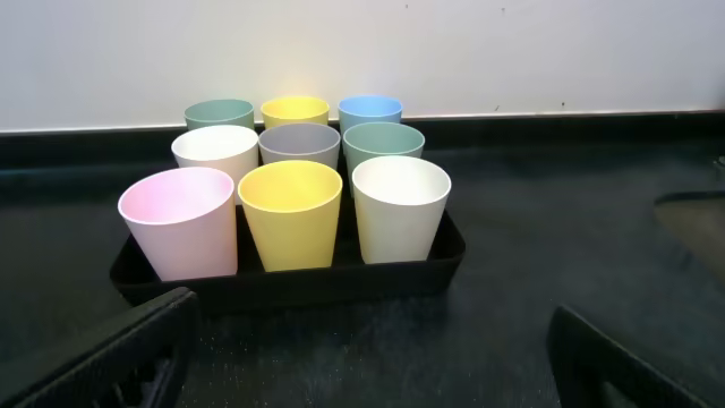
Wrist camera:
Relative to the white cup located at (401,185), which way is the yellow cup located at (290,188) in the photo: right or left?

left

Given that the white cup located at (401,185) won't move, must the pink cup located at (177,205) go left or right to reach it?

right

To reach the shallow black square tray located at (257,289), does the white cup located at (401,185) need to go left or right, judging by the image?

left

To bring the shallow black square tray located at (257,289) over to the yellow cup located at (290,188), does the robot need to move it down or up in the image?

up

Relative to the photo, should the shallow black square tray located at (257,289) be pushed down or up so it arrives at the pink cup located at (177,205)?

up

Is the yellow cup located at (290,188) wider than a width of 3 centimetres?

Yes.

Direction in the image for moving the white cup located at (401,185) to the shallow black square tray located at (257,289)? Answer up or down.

down

